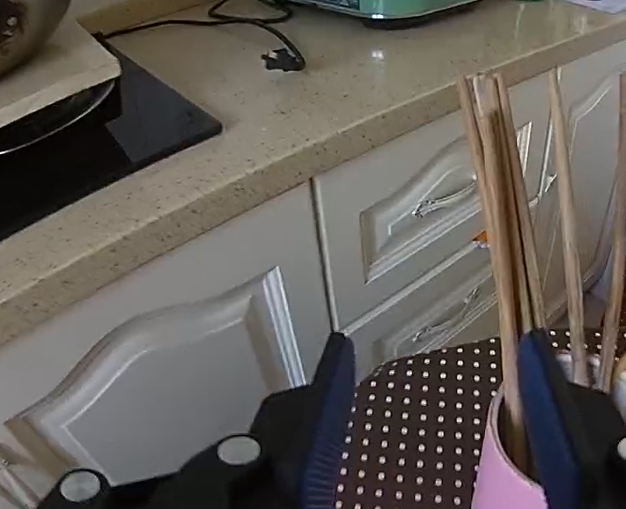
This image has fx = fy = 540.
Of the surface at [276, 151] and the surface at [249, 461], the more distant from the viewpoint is the surface at [276, 151].
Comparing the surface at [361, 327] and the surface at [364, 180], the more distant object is the surface at [361, 327].
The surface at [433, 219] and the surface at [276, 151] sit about 27.2 cm from each other.
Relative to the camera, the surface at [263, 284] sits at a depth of 54.0 cm.
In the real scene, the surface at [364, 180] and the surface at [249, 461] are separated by 48.5 cm, point to point.
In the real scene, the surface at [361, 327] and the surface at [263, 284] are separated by 18.4 cm, point to point.
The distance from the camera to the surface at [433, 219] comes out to 66.6 cm.
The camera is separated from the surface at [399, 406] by 37.3 cm.
